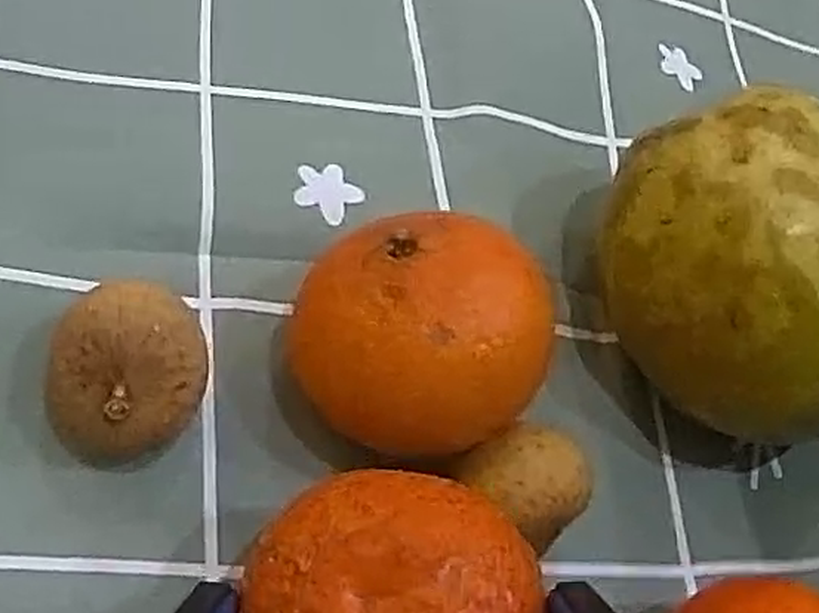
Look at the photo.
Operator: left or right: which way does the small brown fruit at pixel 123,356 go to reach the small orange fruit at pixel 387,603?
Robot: Right.
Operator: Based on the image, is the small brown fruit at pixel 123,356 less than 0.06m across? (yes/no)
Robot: Yes.
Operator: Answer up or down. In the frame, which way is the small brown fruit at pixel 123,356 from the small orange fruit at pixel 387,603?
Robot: Up.
